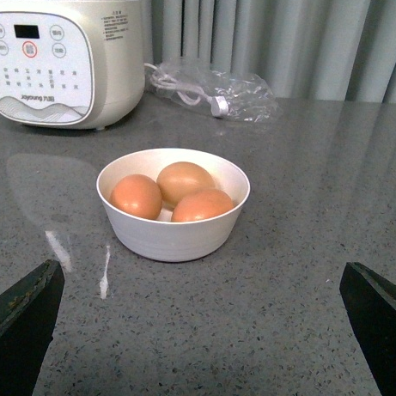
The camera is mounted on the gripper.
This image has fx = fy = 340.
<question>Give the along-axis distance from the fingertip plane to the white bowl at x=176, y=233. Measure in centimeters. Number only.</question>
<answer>10.5</answer>
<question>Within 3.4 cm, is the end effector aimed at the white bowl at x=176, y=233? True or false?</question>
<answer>false</answer>
